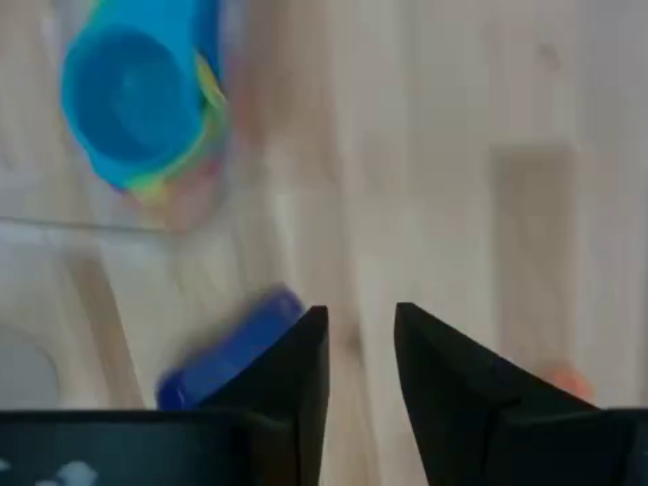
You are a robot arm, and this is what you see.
true distance the spot at (240, 393) to the dark blue cup located at (228, 358) ... 25 centimeters.
the dark blue cup located at (228, 358) depth from viewpoint ... 29 centimeters.
the spot at (247, 114) compared to the spot at (240, 393), nearer ... The spot at (240, 393).
viewer distance to the spot at (170, 224) ... 30 centimeters.
measured depth of the spot at (613, 421) ... 4 centimeters.
